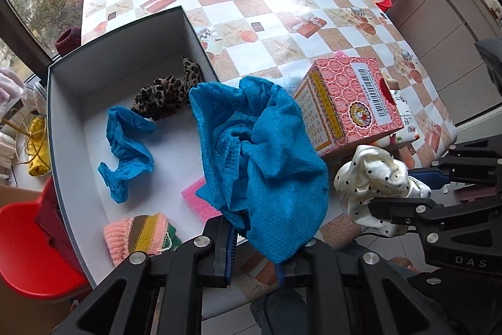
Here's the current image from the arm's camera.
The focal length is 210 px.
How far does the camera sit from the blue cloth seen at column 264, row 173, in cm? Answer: 7.2 cm.
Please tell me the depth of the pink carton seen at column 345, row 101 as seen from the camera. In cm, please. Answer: 15.8 cm.
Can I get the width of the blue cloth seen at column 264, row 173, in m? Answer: 0.051 m.
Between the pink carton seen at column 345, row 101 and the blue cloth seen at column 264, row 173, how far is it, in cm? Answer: 12.0 cm.
